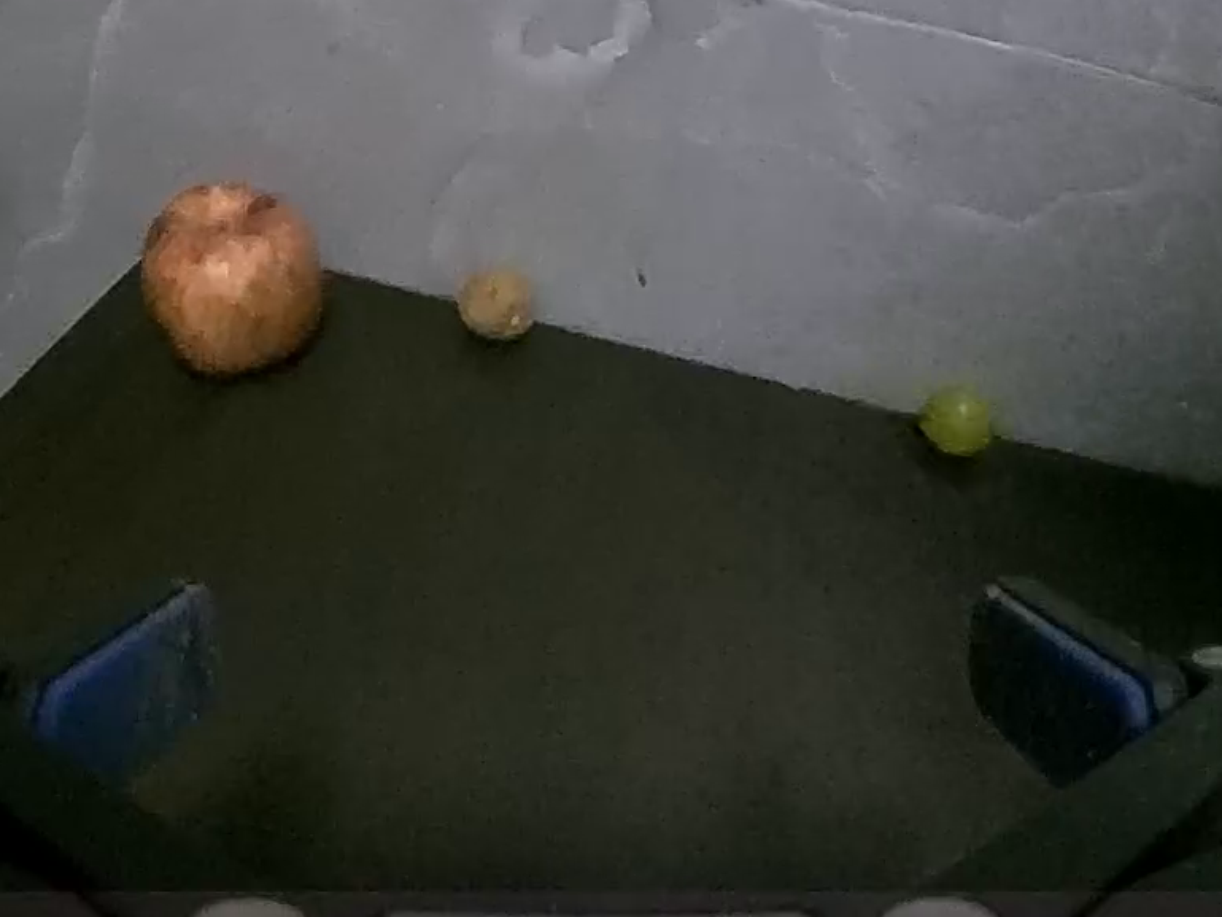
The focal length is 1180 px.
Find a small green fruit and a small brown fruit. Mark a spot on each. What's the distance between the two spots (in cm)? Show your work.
Small green fruit: pixel (957, 417), depth ≈ 38.4 cm
Small brown fruit: pixel (232, 280), depth ≈ 36.4 cm
Gap across the image ≈ 24.3 cm
Depth gap = 38.4 − 36.4 = 2.0 cm
Straight-line distance = √(gap across the image² + depth gap²) = √(24.3² + 2.0²) = 24.4 cm
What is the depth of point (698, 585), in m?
0.341
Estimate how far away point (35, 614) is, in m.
0.303
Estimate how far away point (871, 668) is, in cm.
32.1
